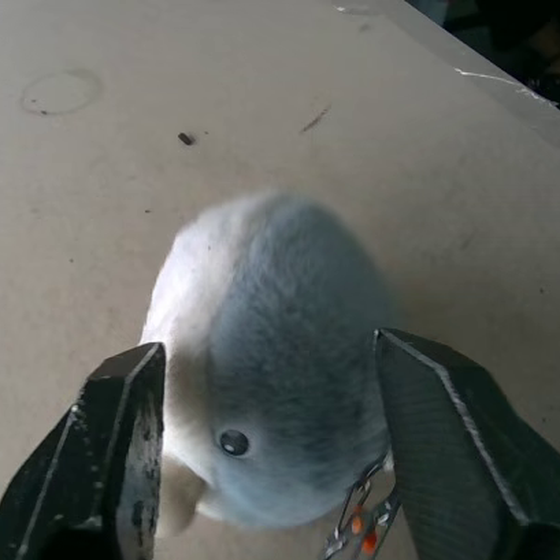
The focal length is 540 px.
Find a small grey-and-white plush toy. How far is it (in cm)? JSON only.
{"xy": [262, 368], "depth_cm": 10.0}
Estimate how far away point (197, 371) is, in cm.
10.2
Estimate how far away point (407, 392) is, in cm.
8.7
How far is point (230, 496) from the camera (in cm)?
11.2
